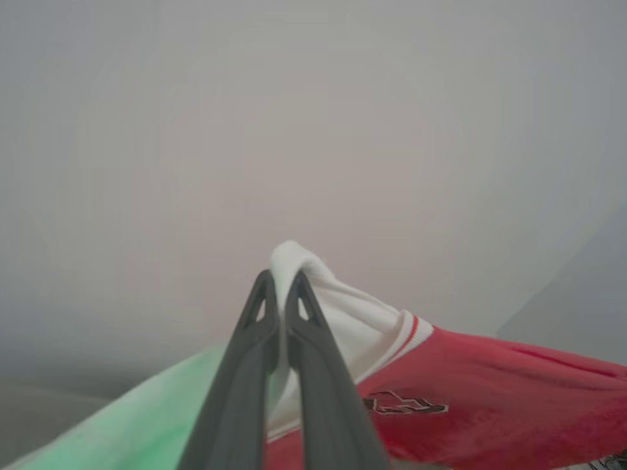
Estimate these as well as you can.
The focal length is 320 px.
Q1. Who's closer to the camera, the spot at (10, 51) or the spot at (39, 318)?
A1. The spot at (10, 51) is closest.

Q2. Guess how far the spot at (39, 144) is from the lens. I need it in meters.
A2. It's about 0.271 m away.

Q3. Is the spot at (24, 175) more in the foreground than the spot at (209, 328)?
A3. Yes

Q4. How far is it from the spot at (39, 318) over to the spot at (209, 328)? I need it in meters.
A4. Somewhere around 0.207 m.

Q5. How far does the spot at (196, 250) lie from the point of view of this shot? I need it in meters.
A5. That's 0.354 m.

